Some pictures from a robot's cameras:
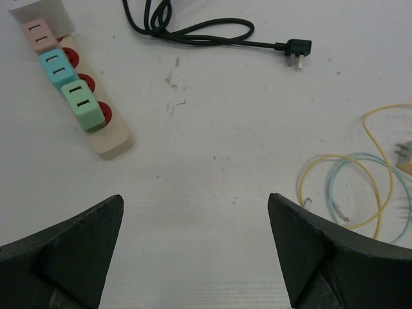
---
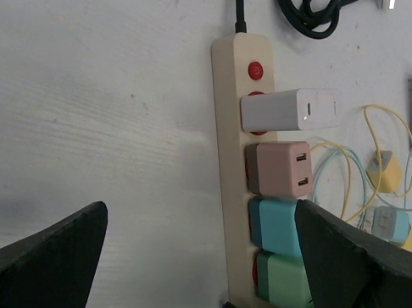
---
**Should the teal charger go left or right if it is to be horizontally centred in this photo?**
left

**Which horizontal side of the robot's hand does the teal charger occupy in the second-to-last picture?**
left

